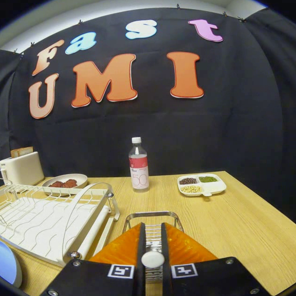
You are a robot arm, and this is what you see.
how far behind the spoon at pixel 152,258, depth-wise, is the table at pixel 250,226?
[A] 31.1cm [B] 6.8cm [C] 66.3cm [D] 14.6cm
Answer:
D
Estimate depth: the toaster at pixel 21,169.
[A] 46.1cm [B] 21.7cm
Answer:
A
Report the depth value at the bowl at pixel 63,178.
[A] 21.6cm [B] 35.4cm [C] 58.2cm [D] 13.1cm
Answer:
C
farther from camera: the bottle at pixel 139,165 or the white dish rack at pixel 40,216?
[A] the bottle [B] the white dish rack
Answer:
A
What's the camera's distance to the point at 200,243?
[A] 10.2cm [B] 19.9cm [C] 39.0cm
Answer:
B
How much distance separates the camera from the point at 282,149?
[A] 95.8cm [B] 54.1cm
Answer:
B
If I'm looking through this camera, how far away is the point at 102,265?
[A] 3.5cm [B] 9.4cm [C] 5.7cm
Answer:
C
